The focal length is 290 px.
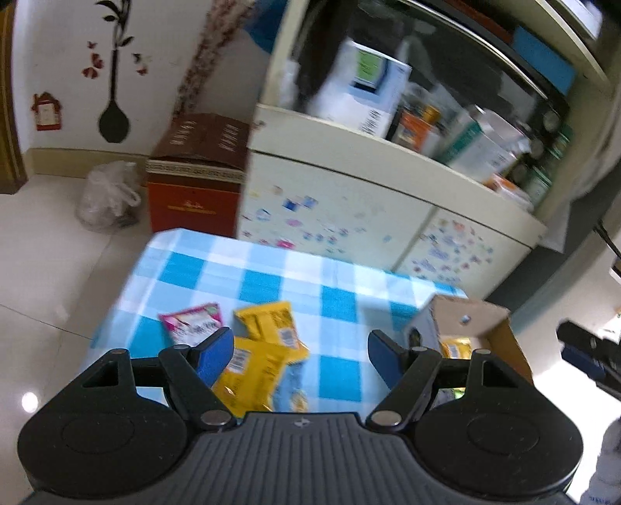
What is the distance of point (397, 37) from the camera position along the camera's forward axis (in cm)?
29.4

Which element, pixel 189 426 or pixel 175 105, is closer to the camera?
pixel 189 426

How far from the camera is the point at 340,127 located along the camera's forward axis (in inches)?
12.11

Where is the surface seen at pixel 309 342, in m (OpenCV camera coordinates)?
(0.009, 0.092, 0.345)

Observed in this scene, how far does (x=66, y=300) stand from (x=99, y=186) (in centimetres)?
30.4

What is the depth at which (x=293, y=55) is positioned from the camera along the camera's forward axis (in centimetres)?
27.4

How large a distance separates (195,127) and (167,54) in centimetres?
27.8

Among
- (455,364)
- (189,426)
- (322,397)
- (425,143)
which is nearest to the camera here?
(189,426)

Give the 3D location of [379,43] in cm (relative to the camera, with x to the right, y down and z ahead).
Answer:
(10.8, -30.8, 30.1)

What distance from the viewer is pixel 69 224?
0.67m

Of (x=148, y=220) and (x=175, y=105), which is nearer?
(x=175, y=105)

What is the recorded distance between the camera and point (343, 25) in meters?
0.28

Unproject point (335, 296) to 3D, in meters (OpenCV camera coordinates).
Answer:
(0.048, 0.043, 0.408)

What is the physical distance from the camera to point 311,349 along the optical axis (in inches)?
13.39

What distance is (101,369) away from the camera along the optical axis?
0.07 m

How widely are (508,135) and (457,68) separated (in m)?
0.15

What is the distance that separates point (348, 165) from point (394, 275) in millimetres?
219

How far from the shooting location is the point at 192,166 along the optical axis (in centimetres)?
52.2

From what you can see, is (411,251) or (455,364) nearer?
(455,364)

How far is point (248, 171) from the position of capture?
351 millimetres

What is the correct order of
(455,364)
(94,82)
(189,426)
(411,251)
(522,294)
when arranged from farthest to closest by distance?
(94,82), (522,294), (411,251), (455,364), (189,426)

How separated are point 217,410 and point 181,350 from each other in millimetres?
42

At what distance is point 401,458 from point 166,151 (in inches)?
24.28
